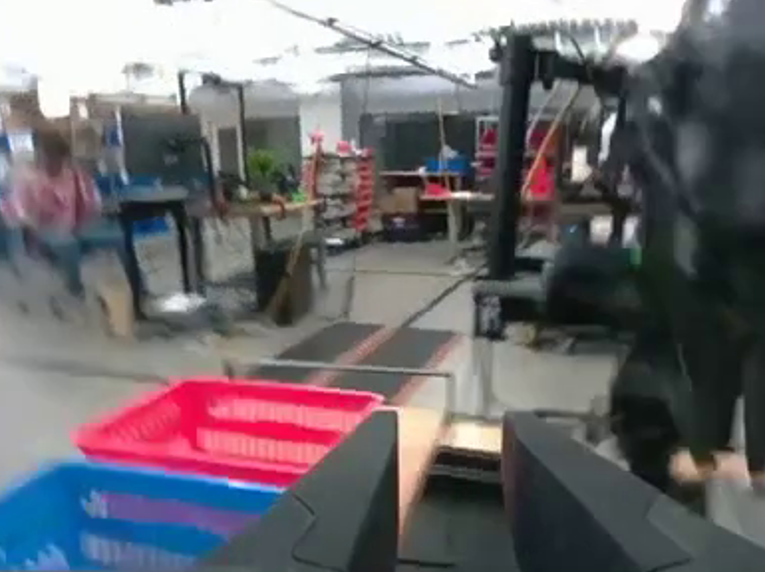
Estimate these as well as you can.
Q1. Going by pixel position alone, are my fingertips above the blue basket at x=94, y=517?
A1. Yes.

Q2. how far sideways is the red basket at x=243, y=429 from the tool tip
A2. Left 11 cm.

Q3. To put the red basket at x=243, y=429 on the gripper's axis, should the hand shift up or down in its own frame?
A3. Down.

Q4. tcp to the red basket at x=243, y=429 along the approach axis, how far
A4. Approx. 28 cm.

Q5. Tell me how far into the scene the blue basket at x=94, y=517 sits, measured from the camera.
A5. Approx. 33 cm.

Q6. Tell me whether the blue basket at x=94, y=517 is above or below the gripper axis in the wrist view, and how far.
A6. Down 15 cm.

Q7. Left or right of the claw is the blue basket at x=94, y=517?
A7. Left.

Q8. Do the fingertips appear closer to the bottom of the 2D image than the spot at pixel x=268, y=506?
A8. No.

